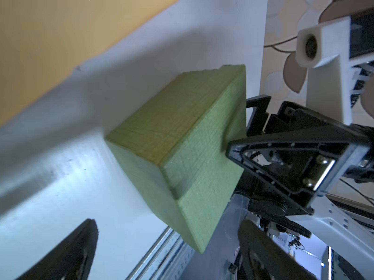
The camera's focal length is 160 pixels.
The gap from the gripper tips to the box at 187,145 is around 53mm.
